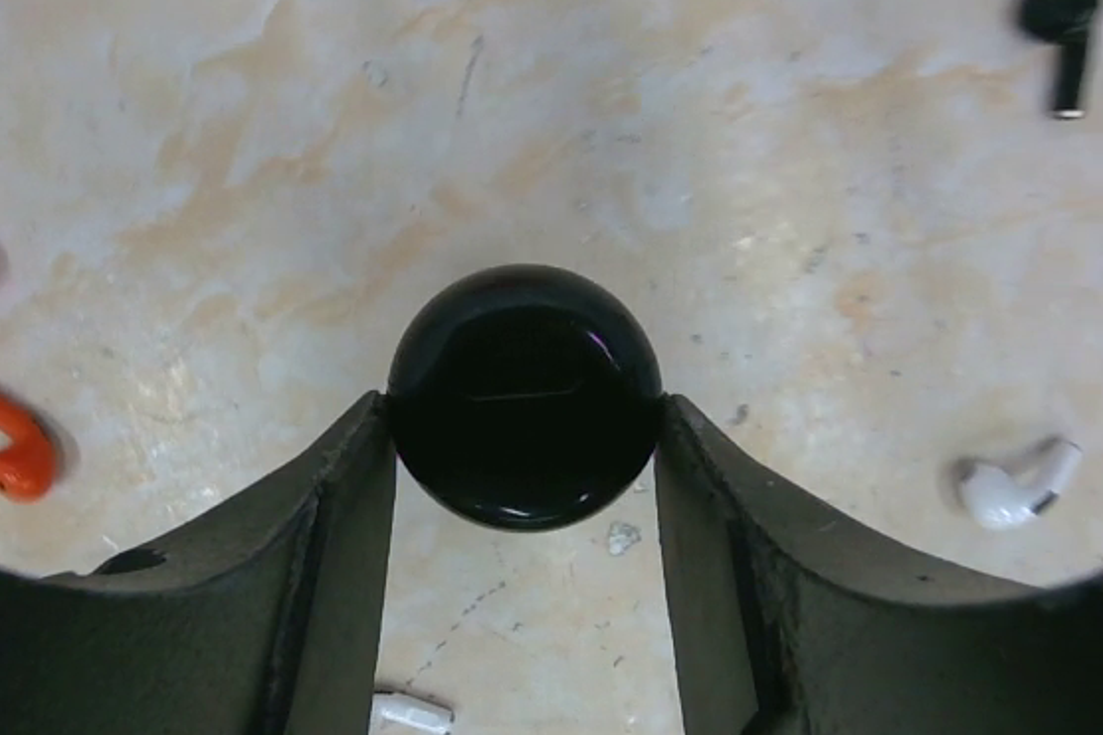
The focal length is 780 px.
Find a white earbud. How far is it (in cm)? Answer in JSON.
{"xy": [1001, 496], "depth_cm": 19.1}
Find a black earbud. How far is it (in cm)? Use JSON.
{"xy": [1064, 18], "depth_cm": 18.1}
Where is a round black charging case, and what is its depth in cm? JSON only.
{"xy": [521, 399], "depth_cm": 13.1}
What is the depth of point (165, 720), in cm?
6.0
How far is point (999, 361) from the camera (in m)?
0.197
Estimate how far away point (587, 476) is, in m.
0.133
